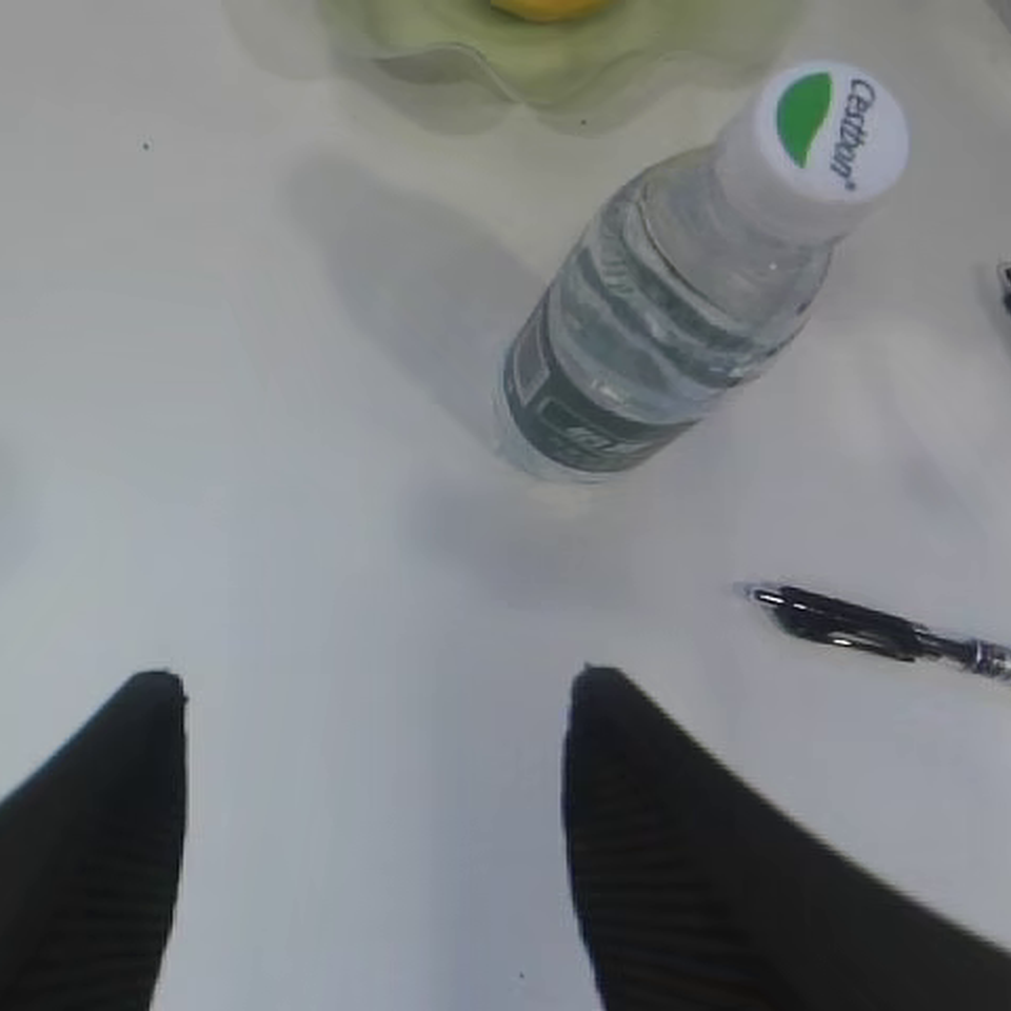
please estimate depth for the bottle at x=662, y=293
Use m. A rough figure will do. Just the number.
0.24
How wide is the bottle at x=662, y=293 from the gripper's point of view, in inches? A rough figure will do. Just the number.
2
